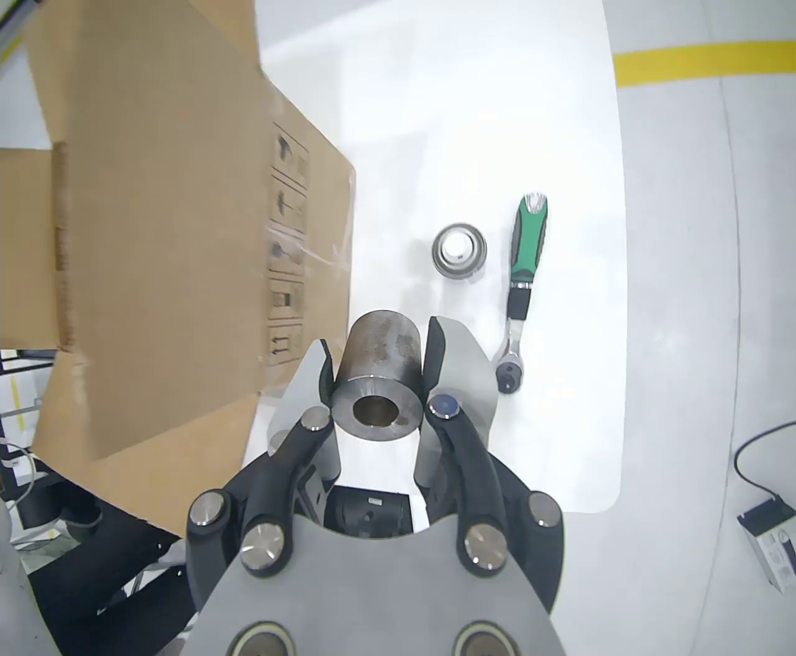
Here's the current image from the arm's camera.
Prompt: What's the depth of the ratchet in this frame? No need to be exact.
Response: 12 in

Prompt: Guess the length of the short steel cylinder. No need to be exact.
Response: 2 in

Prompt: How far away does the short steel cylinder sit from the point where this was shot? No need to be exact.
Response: 4 in

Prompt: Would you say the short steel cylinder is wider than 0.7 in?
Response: Yes

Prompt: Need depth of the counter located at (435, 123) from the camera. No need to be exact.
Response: 13 in

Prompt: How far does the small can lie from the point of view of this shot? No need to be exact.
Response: 9 in

